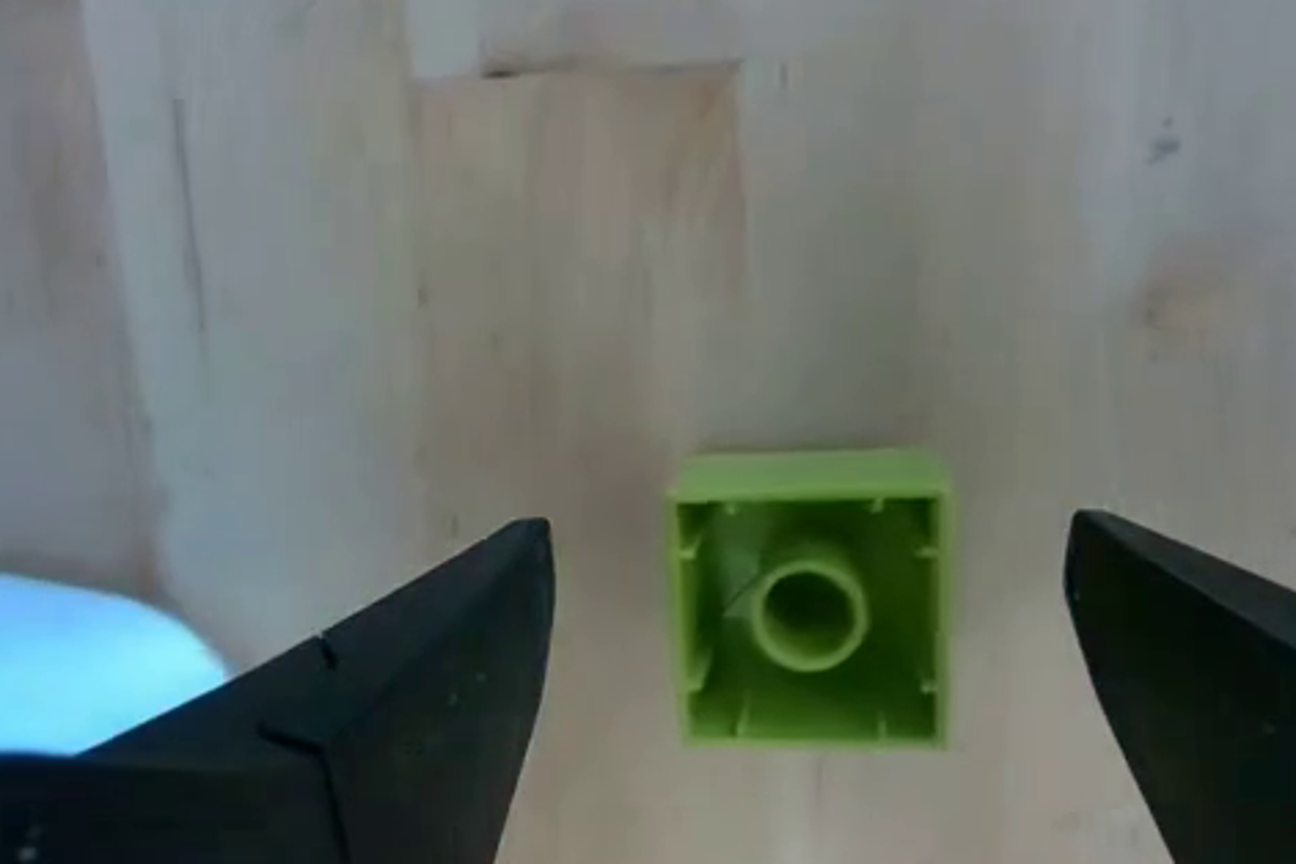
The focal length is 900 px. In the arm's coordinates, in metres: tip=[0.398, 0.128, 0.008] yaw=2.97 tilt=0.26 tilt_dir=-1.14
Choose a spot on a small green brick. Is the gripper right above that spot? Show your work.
Small green brick: at (810, 601)
Where the gripper would land: (832, 566)
Error right in the picture ≈ -0.002 m
Error up in the picture ≈ -0.003 m
Picture right, in the arm's axes = (cos(yaw), sin(yaw)) = (cos(2.97), sin(2.97)) = (-0.985, 0.171)
Picture up, in the arm's axes = (-sin(yaw), cos(yaw)) = (-0.171, -0.985)
Move = error right · picture right + error up · picture up = -0.002 · (-0.985, 0.171) + (-0.003) · (-0.171, -0.985) = (0.002, 0.003) m
Goal = tip + move = (0.398, 0.128) + (0.002, 0.003) = (0.400, 0.131) m
Length of the move = √(0.002² + 0.003²) = 0.004 m
Lined up (within 0.02 m)? 0.004 < 0.02, so yes
